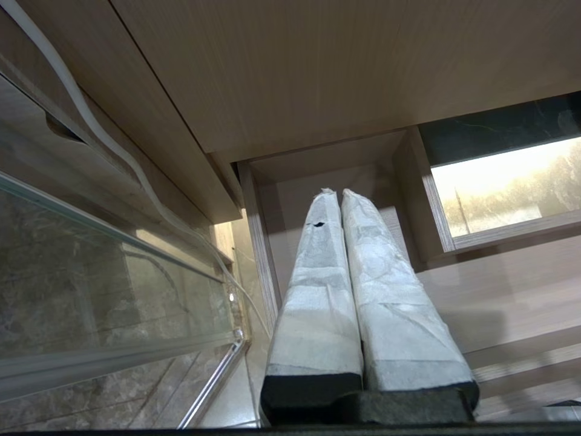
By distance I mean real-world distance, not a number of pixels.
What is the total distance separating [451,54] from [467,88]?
0.321 feet

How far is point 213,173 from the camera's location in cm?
52.8

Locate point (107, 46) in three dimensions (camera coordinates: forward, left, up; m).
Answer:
(0.274, 0.125, 0.117)

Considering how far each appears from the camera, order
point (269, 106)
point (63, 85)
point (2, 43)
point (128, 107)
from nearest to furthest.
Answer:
point (2, 43), point (63, 85), point (128, 107), point (269, 106)

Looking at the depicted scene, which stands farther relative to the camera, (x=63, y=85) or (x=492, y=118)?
(x=492, y=118)

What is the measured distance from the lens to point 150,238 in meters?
0.472

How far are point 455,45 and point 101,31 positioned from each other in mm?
301

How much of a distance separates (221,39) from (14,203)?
0.179 m

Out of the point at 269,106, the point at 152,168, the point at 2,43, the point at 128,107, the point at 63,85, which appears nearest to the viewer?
the point at 2,43

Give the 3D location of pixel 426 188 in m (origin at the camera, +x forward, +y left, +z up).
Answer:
(0.576, -0.200, 0.043)

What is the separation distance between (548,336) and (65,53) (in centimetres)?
71.6

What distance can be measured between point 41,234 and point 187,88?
0.160 m

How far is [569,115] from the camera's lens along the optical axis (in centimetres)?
77.1

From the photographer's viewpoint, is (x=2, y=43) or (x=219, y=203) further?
(x=219, y=203)

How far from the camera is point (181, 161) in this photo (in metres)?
0.471

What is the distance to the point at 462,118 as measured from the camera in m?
0.775

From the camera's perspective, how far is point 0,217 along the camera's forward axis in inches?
9.70

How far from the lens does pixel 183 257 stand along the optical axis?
0.586m

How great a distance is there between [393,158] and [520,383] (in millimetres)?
394

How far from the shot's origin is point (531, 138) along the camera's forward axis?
2.492ft

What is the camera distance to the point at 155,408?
804mm

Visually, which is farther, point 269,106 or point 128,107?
point 269,106

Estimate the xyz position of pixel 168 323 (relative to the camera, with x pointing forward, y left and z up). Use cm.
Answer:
(46.5, 14.5, -12.5)
